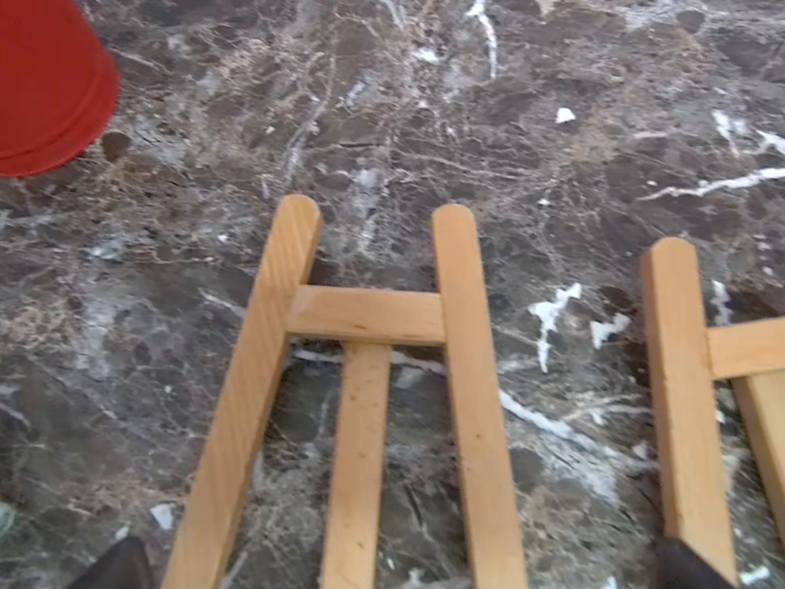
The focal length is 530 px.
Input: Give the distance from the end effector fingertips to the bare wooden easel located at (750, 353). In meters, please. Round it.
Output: 0.18 metres
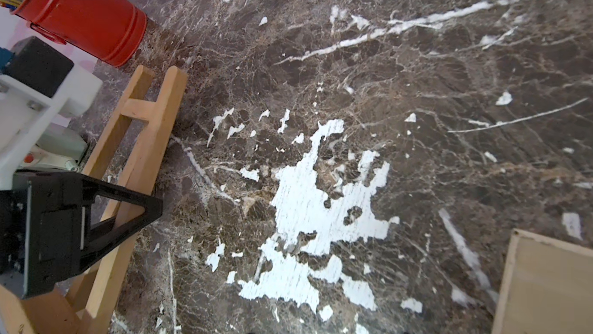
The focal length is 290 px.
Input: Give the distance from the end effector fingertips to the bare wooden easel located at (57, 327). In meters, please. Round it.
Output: 0.23 metres
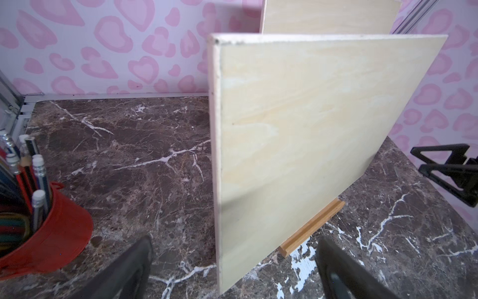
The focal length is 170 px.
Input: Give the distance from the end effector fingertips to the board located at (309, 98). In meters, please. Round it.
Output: 0.11 metres
